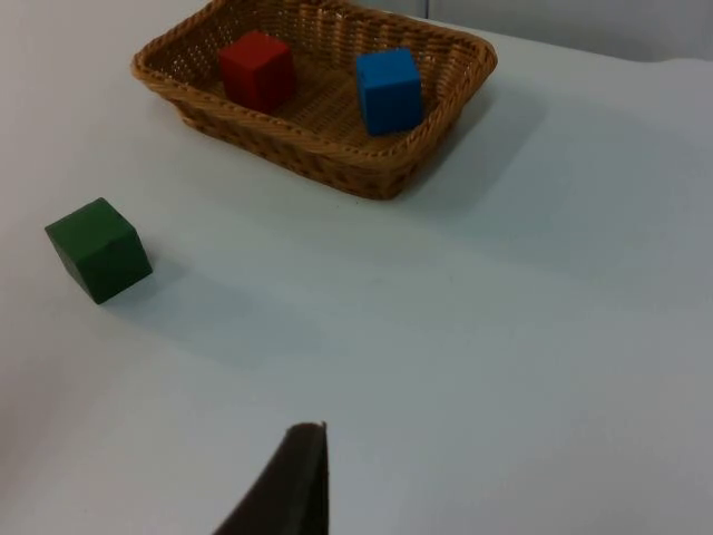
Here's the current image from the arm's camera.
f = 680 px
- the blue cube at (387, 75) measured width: 2.1 inches.
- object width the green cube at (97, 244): 2.2 inches.
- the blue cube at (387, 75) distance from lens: 22.9 inches.
